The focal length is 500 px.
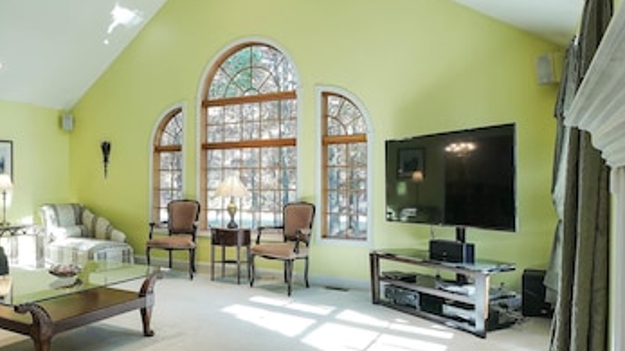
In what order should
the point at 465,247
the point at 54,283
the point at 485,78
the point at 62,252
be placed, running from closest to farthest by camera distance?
the point at 54,283 → the point at 465,247 → the point at 485,78 → the point at 62,252

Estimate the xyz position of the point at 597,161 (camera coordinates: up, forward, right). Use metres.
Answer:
(0.05, 2.35, 1.19)

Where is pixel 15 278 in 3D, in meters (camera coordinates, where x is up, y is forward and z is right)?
(-0.84, 3.75, -2.42)

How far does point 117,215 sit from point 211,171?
1724mm

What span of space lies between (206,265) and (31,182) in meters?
3.05

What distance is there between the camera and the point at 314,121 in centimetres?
611

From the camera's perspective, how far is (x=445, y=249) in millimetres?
4493

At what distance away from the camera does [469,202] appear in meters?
4.52

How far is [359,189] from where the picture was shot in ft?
19.6

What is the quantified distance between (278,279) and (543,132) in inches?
126

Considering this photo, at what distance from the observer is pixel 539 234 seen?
5.02 m

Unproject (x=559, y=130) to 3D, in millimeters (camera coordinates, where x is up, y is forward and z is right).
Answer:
(339, 4274, 1881)

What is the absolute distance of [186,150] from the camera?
6.83 meters

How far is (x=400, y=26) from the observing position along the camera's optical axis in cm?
563

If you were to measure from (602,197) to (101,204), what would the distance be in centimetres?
681

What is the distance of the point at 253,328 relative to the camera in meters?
4.08

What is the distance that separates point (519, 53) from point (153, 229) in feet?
16.4

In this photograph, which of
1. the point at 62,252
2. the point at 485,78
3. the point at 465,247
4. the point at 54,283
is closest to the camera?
the point at 54,283

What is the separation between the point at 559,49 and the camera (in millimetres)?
5065

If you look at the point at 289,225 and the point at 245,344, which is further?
the point at 289,225

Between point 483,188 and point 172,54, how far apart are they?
4.62 metres

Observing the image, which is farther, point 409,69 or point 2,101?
point 2,101

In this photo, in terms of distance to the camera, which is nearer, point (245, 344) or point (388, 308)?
point (245, 344)
